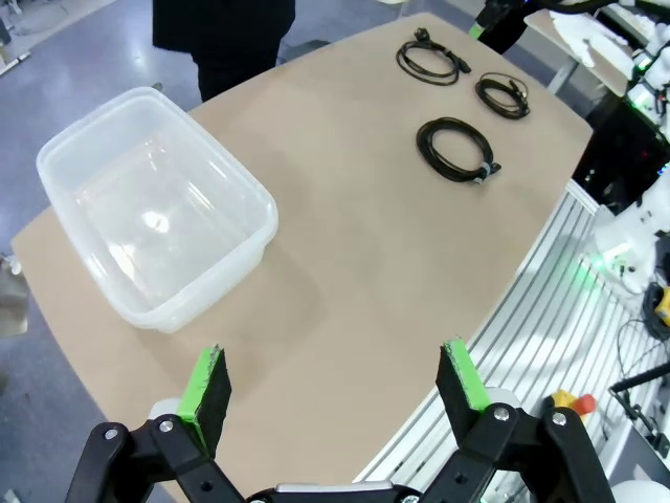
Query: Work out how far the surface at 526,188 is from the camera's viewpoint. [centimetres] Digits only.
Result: 66.1
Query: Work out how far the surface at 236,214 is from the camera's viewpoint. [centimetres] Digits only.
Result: 49.7
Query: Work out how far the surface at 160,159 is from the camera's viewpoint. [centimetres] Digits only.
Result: 54.9
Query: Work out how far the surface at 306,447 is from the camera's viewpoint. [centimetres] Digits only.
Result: 40.8
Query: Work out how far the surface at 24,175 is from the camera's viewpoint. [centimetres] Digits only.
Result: 148.9
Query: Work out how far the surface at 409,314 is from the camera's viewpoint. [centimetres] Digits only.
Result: 50.6
